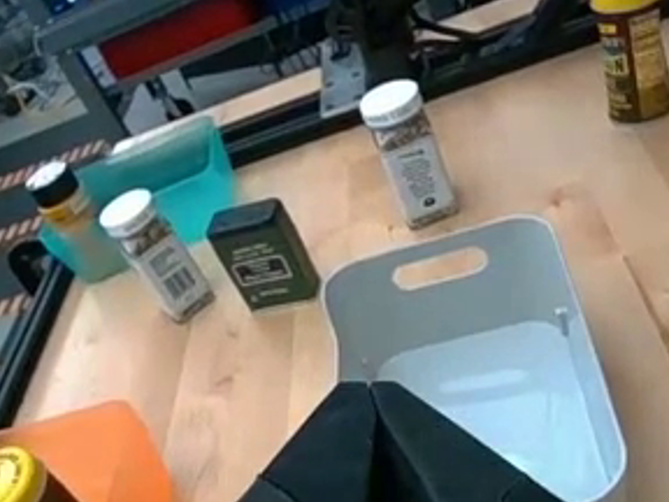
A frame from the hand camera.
Input: Which lies at the greater depth: the spot at pixel (175, 140) or the spot at pixel (154, 224)? Return JSON.
Output: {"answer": "spot at pixel (175, 140)"}
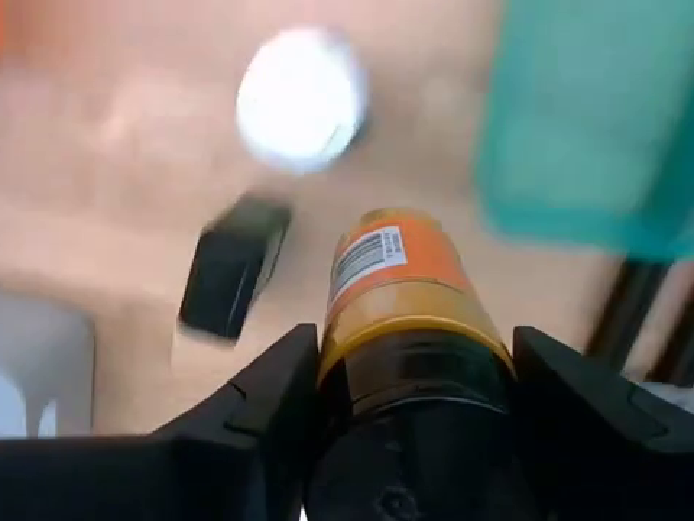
Input: Which lies at the greater depth: the spot at pixel (473, 327) or the spot at pixel (654, 330)? Return JSON.
Output: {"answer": "spot at pixel (654, 330)"}
